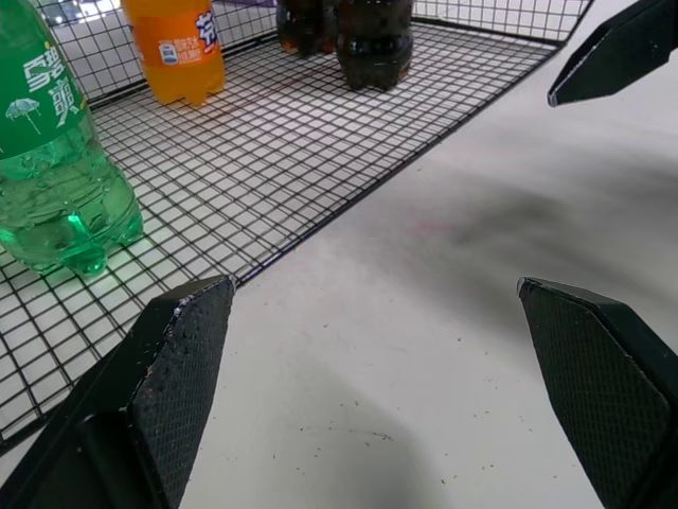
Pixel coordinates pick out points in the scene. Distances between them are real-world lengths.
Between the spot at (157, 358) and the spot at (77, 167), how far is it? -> 15.3 centimetres
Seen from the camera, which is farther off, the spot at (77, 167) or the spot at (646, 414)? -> the spot at (77, 167)
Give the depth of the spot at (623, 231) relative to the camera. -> 19.3 centimetres
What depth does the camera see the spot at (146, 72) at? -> 30.7 centimetres
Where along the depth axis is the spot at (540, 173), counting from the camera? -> 23.4 centimetres
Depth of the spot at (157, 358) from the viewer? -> 6.4 centimetres
